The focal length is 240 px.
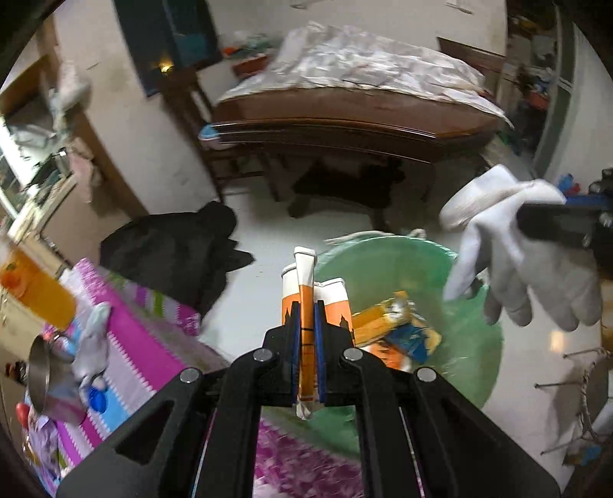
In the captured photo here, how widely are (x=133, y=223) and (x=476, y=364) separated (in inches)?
62.84

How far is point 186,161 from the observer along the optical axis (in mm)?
1294

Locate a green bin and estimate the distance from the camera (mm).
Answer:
(471, 344), 228 mm

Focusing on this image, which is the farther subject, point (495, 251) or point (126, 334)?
point (126, 334)

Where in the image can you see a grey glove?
(91, 337)

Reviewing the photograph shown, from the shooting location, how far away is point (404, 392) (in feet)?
0.205

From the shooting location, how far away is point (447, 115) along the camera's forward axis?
44.2cm

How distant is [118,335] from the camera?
0.248 m

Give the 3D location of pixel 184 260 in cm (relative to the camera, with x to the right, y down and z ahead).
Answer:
(-63.6, 3.6, 107.3)

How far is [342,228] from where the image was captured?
125.7 cm

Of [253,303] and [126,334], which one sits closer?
[126,334]

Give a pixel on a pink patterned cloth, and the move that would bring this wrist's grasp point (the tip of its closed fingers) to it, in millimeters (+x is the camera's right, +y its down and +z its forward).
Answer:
(145,344), offset (-215, 86, 106)

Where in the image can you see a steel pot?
(41, 379)

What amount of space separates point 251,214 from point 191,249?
464 millimetres

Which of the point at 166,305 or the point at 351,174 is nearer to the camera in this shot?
the point at 166,305

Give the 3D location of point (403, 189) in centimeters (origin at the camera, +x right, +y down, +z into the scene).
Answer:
(59.0, -40.0, 135.5)

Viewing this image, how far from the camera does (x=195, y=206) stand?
1.496 m

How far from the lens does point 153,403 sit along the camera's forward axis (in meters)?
0.048

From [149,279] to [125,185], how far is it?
1.783ft

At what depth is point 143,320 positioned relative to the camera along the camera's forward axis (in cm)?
28.5

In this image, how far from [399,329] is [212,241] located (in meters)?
1.125
